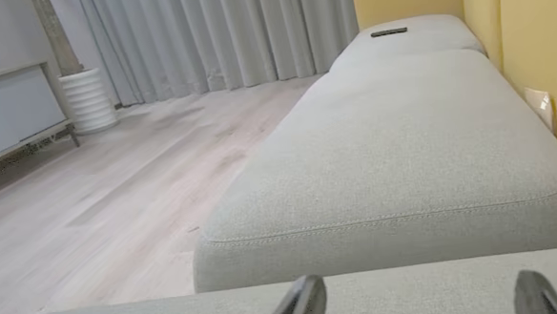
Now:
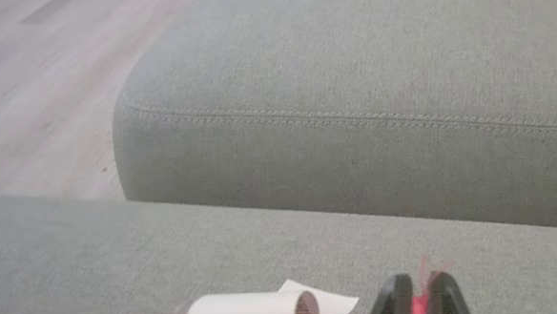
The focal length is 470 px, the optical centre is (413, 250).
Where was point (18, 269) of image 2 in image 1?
out of view
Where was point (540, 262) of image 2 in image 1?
[512, 262]
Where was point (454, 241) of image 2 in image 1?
[456, 263]
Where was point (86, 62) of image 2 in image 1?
[129, 247]
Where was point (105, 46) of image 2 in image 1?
[144, 232]
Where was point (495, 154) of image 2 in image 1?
[475, 227]
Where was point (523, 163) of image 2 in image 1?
[496, 230]
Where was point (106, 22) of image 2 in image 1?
[142, 215]
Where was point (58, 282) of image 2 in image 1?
out of view
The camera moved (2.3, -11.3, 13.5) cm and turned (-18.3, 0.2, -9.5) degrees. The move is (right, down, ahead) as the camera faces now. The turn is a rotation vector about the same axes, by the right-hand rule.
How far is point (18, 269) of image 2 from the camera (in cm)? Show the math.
In image 1: out of view, so can't triangulate
Depth ≈ 25.7 cm
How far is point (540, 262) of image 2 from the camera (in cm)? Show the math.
In image 1: (512, 262)
Lens distortion: small
With the camera's turn undone = (512, 262) rotated by (18.3, -0.2, 9.5) degrees = (523, 126)
Parallax in y = 126 - 262 = -136 px
Pixels from centre = 126 - 250 = -124 px
Depth = (focal length * move down - pixels from centre * move ahead) / parallax = (470 * (-11.3) - (-124) * 13.5) / (-136) = (-5311 - (-1674)) / (-136) = -3637 / (-136) = 26.7 cm
